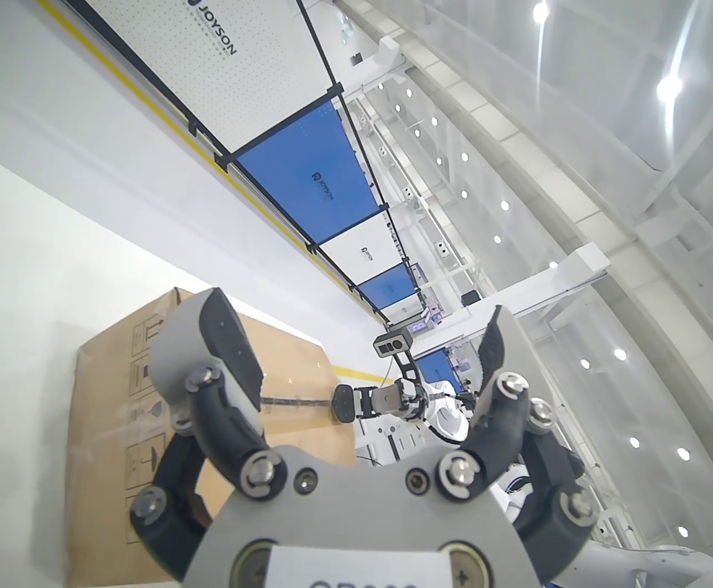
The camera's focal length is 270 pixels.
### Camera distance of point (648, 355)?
Somewhere near 438.2 centimetres.

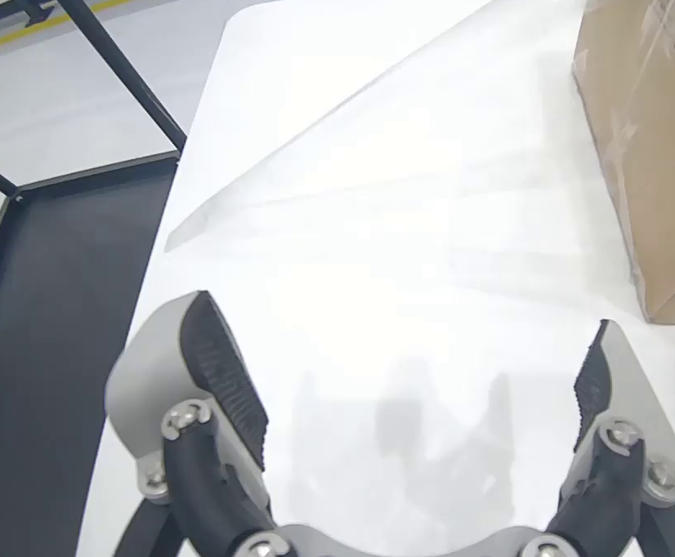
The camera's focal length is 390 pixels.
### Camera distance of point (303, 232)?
Somewhere near 30.1 centimetres.

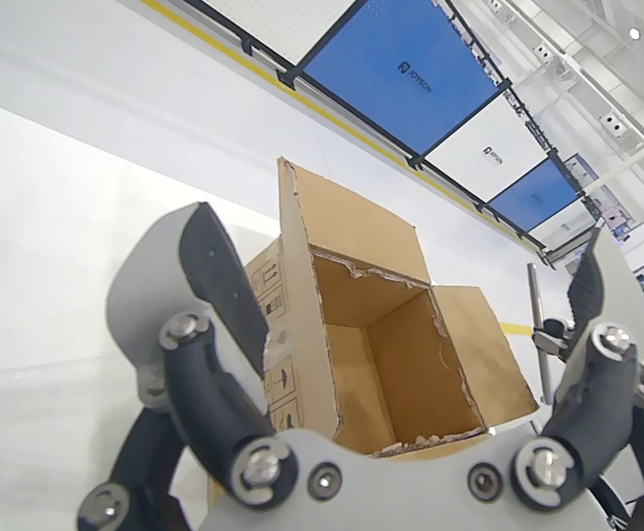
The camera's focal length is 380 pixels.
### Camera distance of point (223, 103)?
Somewhere near 190.3 centimetres.

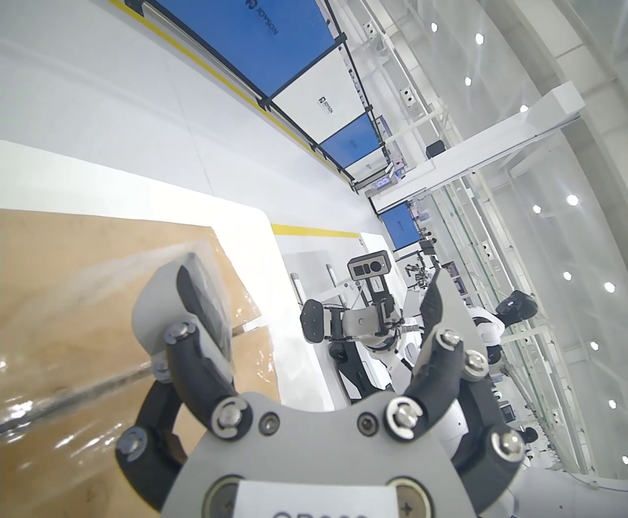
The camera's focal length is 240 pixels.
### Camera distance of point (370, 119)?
Somewhere near 354.2 centimetres.

